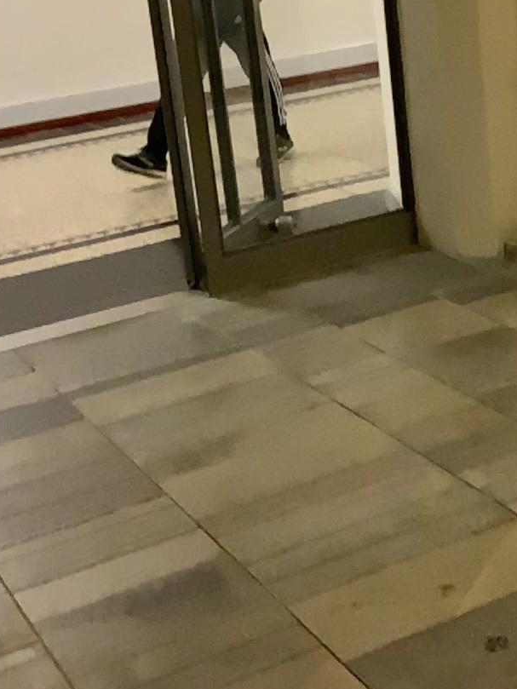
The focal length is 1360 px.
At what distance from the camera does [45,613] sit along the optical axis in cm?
298

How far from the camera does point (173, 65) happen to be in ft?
15.3

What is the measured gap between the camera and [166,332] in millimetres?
4618

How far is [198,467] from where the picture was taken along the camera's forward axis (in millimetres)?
3602

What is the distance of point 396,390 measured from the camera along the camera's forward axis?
393 centimetres

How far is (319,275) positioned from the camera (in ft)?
16.2

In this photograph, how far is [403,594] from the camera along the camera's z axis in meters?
2.87
